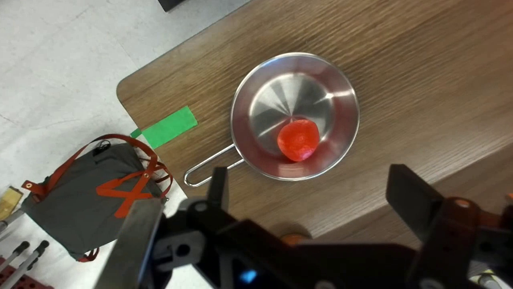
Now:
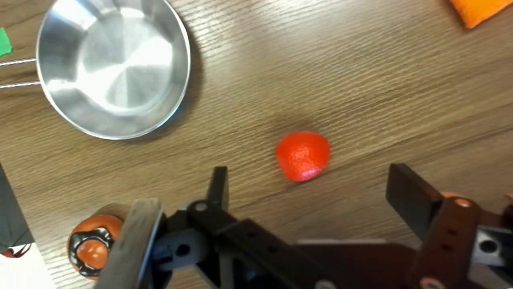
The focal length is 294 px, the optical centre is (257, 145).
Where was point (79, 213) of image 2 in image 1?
hidden
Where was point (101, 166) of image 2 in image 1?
[283, 199]
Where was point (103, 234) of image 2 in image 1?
hidden
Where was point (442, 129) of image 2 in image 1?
out of view
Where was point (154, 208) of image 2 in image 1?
on the gripper
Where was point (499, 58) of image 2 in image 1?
out of view
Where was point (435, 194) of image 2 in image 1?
on the gripper
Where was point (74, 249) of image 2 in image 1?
hidden
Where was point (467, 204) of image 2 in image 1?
on the gripper
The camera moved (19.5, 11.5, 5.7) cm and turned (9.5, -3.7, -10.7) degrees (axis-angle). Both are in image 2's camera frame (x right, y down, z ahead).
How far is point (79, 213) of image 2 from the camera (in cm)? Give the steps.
Same point in image 1: hidden, so can't triangulate
Depth by eye: about 30.4 cm
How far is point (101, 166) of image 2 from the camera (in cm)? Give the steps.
Same point in image 1: (283, 199)
Lens distortion: small
With the camera's turn undone = (283, 199) rotated by (-9.5, 3.7, 10.7) degrees = (288, 258)
Disparity in x = 288 - 101 = 187 px
Pixels from centre = 288 - 257 = 31 px
Depth = (focal length * move right - pixels from centre * move ahead) / disparity = (294 * 19.5 - 31 * 5.7) / 187 = (5733 - 176.7) / 187 = 5556.3 / 187 = 29.7 cm
